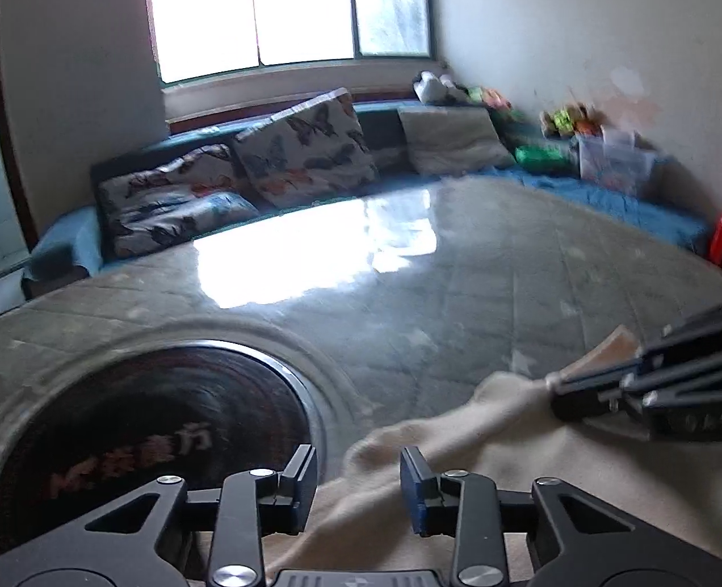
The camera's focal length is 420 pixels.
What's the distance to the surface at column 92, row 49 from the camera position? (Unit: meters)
1.40 m
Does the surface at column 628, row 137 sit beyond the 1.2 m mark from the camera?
yes
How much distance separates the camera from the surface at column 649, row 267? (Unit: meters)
0.37 m
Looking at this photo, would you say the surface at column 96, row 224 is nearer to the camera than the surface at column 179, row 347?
no
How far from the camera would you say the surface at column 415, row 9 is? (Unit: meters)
2.68 m
